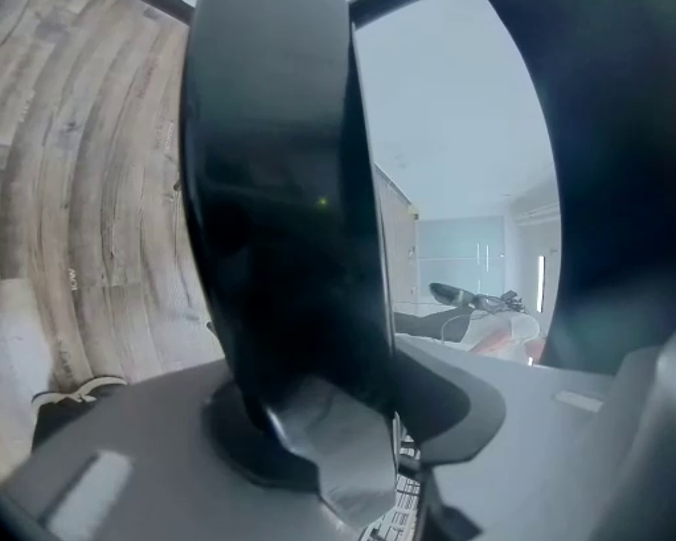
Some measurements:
closer one? pixel (446, 278) / pixel (482, 152)
Tell me briefly. Answer: Looks like pixel (482, 152).
how far is it pixel (527, 248) to pixel (529, 253)
Tell me briefly. Answer: About 0.5 ft apart.
Estimate the camera's range to pixel (490, 250). Tell me briefly. Answer: The camera is 13.2 ft from pixel (490, 250).
Determine the distance from pixel (482, 152) to pixel (523, 289). Tell me briefly. Answer: Best guess: 13.2 ft.
What's the camera's distance to pixel (431, 228)? Tell me briefly. Answer: Estimated at 15.5 ft.
